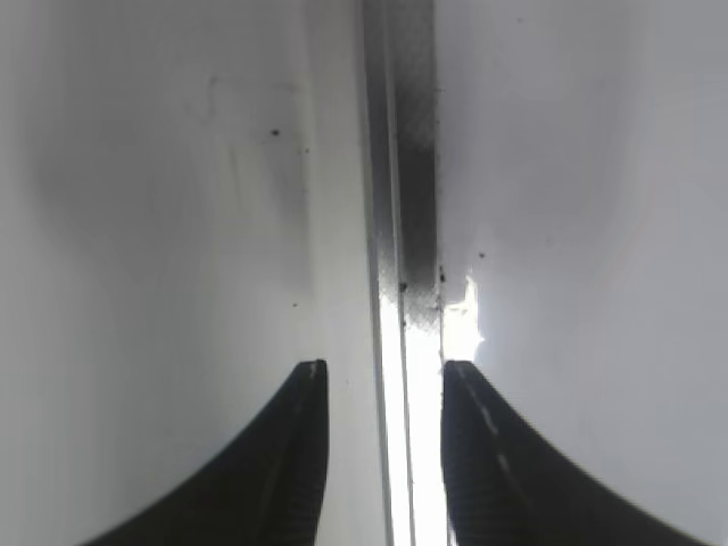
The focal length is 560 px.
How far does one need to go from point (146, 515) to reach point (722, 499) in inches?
6.43

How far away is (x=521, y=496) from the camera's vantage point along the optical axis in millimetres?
71

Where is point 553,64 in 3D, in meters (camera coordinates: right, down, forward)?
(0.043, -0.043, 0.127)

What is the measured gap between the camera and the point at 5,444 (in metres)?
0.163

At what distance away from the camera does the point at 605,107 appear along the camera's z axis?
13.0cm

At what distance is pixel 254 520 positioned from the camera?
6.6cm

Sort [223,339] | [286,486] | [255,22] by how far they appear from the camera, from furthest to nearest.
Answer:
[223,339] → [255,22] → [286,486]

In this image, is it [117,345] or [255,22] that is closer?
[255,22]

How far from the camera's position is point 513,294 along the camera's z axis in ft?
0.470

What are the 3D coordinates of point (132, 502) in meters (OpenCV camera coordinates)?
(-0.069, 0.074, 0.168)

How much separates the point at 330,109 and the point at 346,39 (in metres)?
0.016

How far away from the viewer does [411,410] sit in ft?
0.505

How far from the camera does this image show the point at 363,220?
14.2cm

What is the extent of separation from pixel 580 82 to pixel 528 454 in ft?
0.284

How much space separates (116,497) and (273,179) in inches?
4.24

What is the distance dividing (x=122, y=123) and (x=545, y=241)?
10.7 cm

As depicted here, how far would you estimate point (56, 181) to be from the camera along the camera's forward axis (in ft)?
0.460

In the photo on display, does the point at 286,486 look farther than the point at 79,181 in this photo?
No

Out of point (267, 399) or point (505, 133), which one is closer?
point (505, 133)

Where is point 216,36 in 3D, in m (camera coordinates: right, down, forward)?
(-0.034, -0.050, 0.130)

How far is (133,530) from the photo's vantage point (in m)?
0.064

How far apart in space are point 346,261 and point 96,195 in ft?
0.213

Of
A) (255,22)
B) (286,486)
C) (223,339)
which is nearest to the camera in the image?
(286,486)
